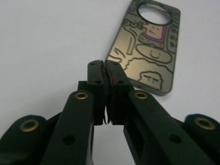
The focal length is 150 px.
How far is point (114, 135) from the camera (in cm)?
13.9
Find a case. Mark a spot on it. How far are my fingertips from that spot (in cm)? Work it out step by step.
Where the fingertips would meet: pixel (101, 76), depth ≈ 10.8 cm
Case: pixel (149, 44), depth ≈ 19.0 cm
Forward = object depth - fingertip depth = 19.0 - 10.8 = 8.2 cm
Right of the fingertips ≈ 6.5 cm
Down from the fingertips ≈ -4.3 cm
Straight-line distance = √(forward² + right² + down²) = √(8.2² + 6.5² + (-4.3)²) = 11.3 cm
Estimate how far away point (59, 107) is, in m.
0.147
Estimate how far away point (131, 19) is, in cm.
21.0
